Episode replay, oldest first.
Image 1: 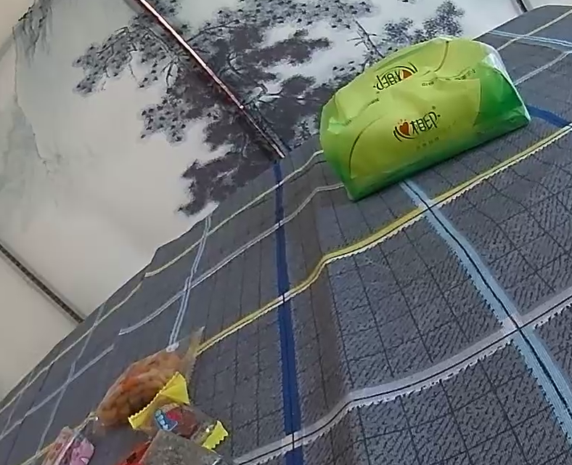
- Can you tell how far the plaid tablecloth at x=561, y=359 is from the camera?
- 0.124 m.
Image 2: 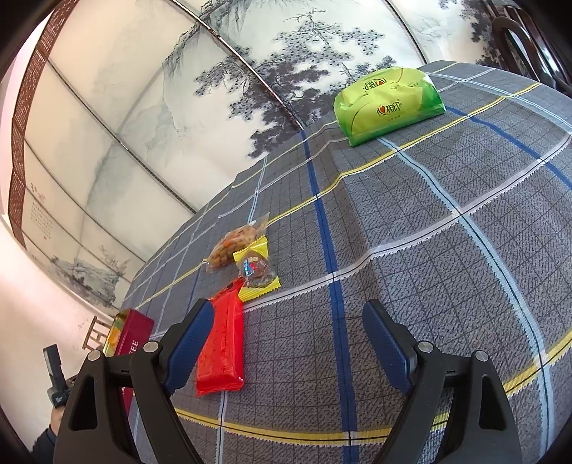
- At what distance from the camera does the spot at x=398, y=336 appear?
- 0.073 m.
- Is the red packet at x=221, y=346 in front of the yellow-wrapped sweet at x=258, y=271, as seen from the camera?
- Yes.
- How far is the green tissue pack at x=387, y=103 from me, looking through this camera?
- 0.194 m.
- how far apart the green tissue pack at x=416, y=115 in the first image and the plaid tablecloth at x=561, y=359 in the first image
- 0.182 m.
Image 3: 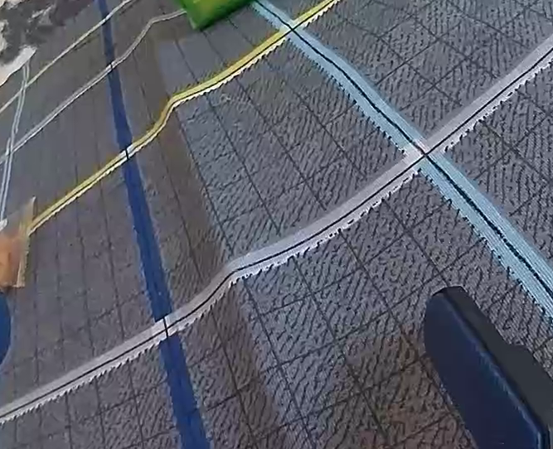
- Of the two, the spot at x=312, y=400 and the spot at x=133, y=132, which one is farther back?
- The spot at x=133, y=132.
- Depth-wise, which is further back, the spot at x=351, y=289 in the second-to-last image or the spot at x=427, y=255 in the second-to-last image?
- The spot at x=351, y=289 in the second-to-last image.
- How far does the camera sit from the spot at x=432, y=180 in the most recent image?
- 0.148 m.
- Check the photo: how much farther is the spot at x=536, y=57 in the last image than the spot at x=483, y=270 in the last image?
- 0.022 m.
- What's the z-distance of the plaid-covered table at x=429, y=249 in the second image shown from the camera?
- 0.116 m.
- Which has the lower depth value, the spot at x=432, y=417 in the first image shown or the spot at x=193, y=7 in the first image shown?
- The spot at x=432, y=417 in the first image shown.
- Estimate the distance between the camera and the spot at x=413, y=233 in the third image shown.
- 0.143 m.
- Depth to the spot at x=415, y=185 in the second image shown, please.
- 0.153 m.
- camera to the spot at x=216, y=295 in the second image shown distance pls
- 0.228 m.
